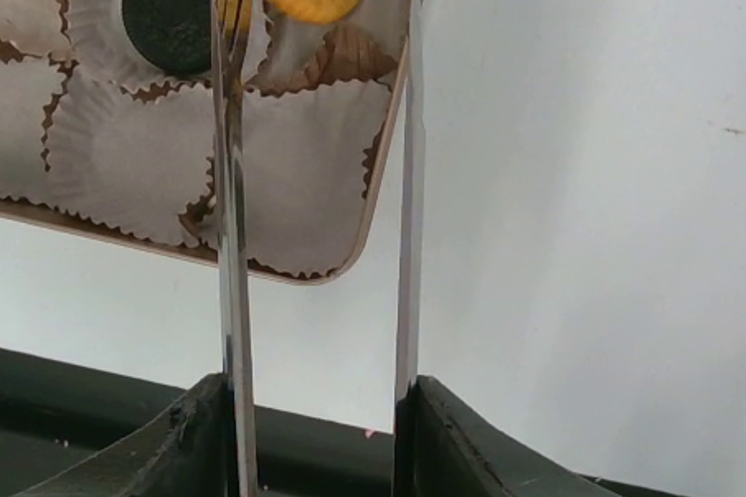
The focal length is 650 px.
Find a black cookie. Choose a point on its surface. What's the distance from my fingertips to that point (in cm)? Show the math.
Where the fingertips would meet: pixel (320, 389), depth ≈ 14.9 cm
Black cookie: pixel (165, 15), depth ≈ 24.4 cm
Ahead = object depth - fingertip depth = 24.4 - 14.9 = 9.5 cm
Right of the fingertips ≈ -6.0 cm
Down from the fingertips ≈ -13.1 cm
Distance = sqrt(ahead^2 + right^2 + down^2) = sqrt(9.5^2 + (-6.0)^2 + (-13.1)^2) = 17.3 cm
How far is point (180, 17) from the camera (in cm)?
24.4
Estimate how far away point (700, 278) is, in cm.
27.5
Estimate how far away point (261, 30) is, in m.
0.24
